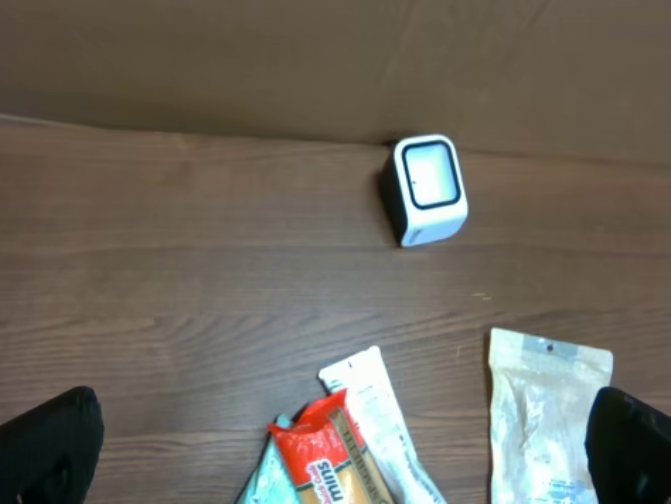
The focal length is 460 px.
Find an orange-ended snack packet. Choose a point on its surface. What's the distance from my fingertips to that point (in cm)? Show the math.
Where the fingertips would meet: at (334, 413), depth ≈ 9.5 cm
Orange-ended snack packet: at (333, 473), depth ≈ 44.5 cm
Ahead = object depth − fingertip depth = 44.5 − 9.5 = 35.0 cm
Right of the fingertips ≈ -0.4 cm
Down from the fingertips ≈ 18.3 cm
Distance = √(ahead² + right² + down²) = √(35.0² + (-0.4)² + 18.3²) = 39.5 cm
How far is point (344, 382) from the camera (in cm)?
52.0
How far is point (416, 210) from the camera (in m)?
0.57
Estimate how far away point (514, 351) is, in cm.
59.3
